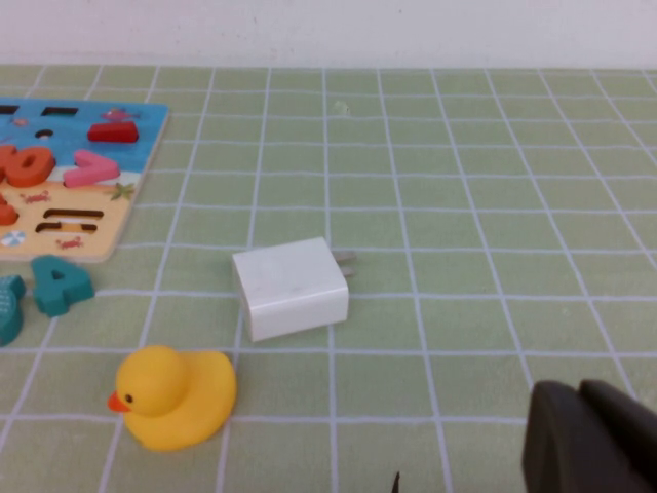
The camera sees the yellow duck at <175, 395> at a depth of 274 millimetres.
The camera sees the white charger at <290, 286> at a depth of 333 millimetres.
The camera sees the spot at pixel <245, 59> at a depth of 592 millimetres.
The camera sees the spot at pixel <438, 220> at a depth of 432 millimetres.
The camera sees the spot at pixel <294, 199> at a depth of 443 millimetres.
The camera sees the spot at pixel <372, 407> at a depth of 312 millimetres.
